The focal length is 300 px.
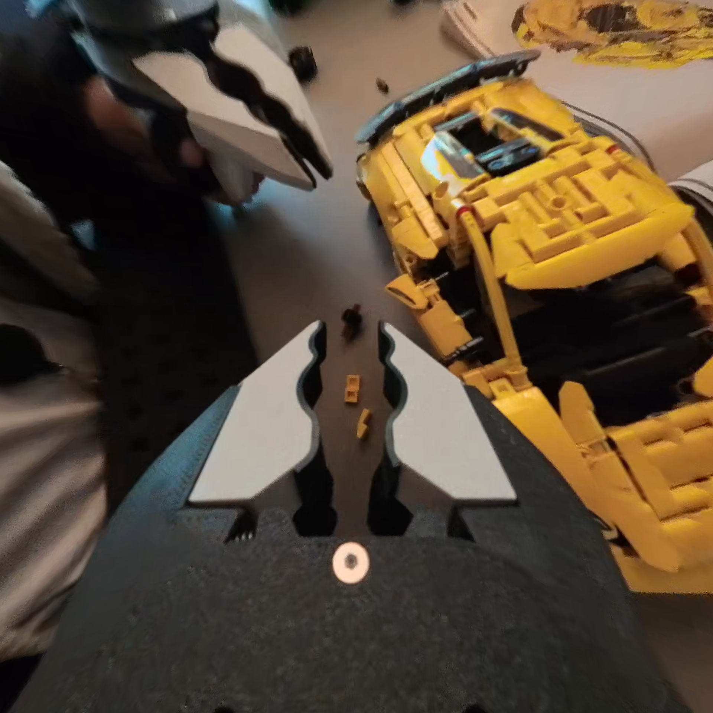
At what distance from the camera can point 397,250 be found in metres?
0.174

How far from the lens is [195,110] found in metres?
0.140

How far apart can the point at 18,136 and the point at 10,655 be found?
29.7 centimetres

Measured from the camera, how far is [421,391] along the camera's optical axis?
9.2cm

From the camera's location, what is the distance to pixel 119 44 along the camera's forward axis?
0.485 ft

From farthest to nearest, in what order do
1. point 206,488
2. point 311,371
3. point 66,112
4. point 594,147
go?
point 66,112 → point 594,147 → point 311,371 → point 206,488

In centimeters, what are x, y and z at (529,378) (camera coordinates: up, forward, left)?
(-0.9, 12.5, -7.2)

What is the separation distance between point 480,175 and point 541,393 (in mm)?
101

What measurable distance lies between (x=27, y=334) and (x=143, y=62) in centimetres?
15.3

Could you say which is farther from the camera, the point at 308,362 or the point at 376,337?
the point at 376,337

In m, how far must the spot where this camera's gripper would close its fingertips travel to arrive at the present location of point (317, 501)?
0.099

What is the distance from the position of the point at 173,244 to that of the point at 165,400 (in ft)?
0.428

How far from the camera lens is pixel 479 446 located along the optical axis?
0.244 ft

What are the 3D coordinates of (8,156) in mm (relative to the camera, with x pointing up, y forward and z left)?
(139, 208, 242)

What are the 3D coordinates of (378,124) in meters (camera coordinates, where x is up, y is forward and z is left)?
(0.142, 0.183, -0.014)

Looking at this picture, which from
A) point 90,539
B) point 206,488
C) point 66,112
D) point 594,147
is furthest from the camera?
point 66,112

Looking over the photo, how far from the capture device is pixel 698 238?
0.113 metres

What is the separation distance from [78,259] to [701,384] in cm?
34.7

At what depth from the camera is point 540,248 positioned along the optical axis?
0.382ft

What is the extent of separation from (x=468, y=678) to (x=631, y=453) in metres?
0.112

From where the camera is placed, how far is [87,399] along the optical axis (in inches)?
7.63

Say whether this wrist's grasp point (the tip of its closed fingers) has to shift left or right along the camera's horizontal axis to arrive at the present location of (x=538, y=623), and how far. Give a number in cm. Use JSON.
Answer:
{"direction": "right", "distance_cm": 2.7}

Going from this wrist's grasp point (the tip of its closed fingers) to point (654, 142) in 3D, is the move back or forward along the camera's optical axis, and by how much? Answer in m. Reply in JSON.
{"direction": "forward", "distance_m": 0.025}

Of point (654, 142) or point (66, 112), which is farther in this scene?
point (66, 112)

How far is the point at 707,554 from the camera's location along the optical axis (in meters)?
0.100

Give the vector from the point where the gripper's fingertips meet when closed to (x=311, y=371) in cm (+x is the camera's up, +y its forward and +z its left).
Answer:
(-2.0, -5.1, 1.5)

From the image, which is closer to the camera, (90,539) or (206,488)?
(206,488)
